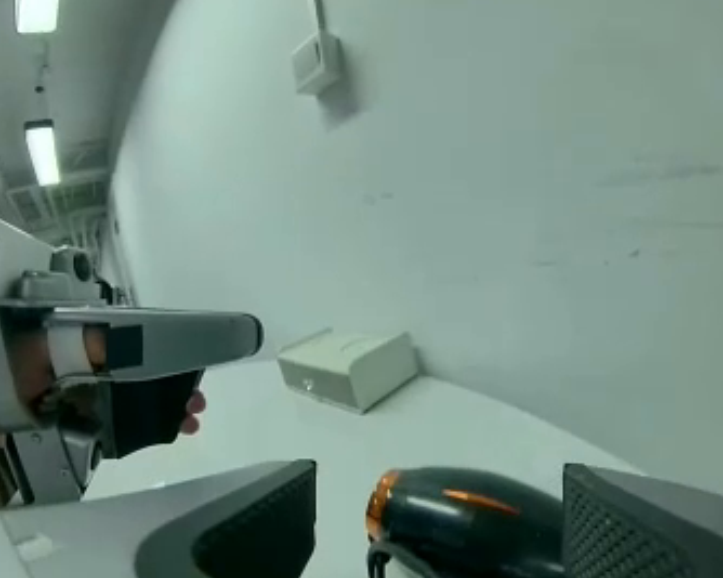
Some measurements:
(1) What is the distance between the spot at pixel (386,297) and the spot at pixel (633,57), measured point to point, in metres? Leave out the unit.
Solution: 0.499
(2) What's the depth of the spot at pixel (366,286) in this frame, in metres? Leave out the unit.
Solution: 0.613
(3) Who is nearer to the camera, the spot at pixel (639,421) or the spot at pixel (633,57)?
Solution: spot at pixel (633,57)
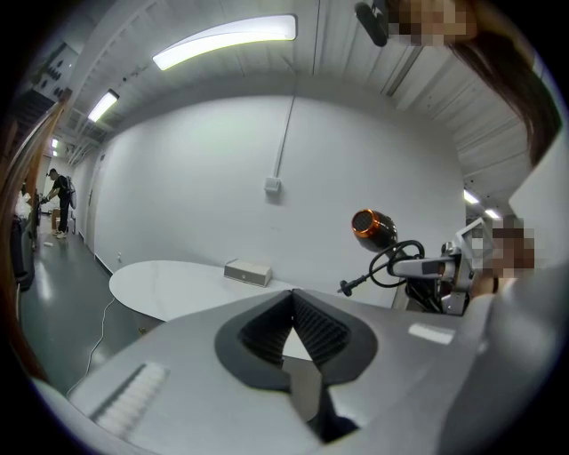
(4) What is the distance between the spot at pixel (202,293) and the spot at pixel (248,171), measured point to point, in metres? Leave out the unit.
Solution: 0.742
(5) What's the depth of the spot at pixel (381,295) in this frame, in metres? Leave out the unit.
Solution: 0.740
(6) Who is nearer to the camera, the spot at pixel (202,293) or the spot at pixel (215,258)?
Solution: spot at pixel (202,293)
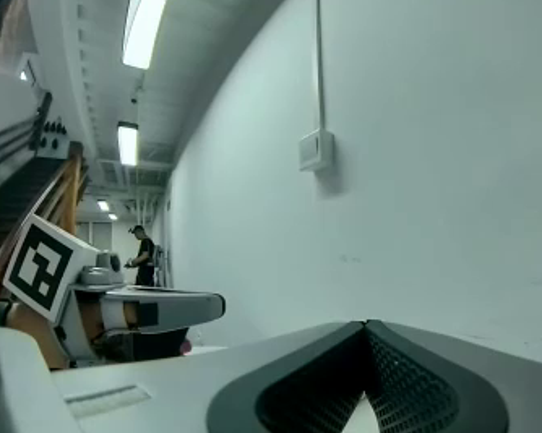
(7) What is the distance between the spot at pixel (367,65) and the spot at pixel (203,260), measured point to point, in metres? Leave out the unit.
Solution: 1.499
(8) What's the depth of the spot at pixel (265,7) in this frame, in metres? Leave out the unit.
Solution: 1.075
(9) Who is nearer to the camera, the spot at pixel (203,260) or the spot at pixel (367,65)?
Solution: spot at pixel (367,65)
